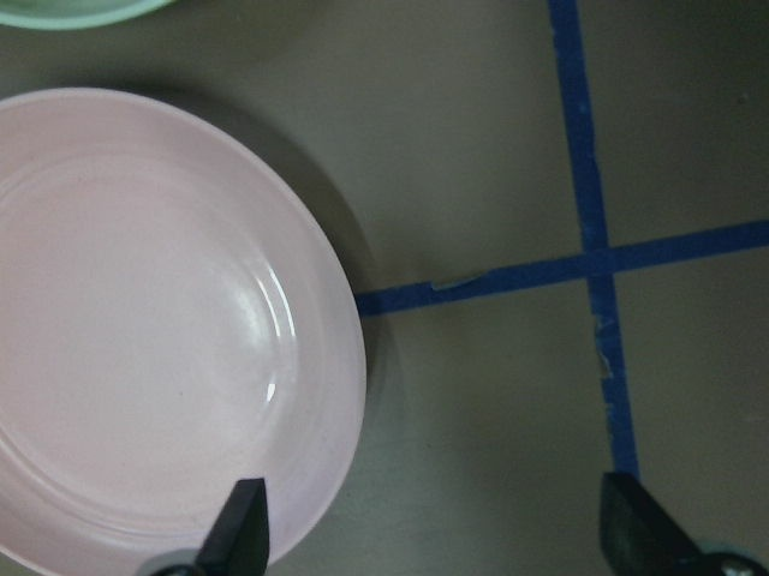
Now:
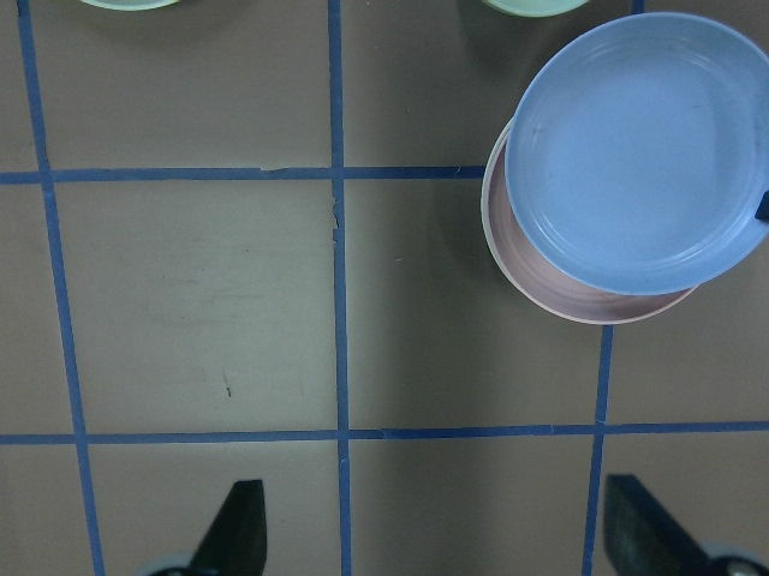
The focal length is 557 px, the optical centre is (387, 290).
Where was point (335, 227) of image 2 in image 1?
[607, 375]
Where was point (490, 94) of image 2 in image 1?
out of view
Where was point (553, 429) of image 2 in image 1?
out of view
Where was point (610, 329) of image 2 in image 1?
out of view
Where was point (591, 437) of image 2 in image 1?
out of view
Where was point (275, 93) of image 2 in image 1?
[443, 121]
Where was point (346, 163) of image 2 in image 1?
[613, 244]
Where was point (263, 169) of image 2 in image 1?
[435, 287]
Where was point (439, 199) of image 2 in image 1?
out of view
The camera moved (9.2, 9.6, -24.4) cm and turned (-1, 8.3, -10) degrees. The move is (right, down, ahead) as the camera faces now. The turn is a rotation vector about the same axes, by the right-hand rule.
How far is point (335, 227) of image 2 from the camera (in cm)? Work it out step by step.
Same point in image 1: (607, 375)
Lens distortion: small
Without the rotation = (607, 375) rotated by (1, -8.3, 10) degrees = (502, 390)
Shift in x = 502 − 335 = 167 px
Pixels from centre = 502 − 387 = 115 px
Depth = (focal length × move right − pixels from centre × move ahead) ÷ shift = (557 × 9.2 − 115 × (-24.4)) ÷ 167 = (5124.4 − (-2806)) ÷ 167 = 7930.4 ÷ 167 = 47.5 cm
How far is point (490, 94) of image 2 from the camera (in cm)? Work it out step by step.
Same point in image 1: out of view, so can't triangulate
Depth ≈ 45.7 cm
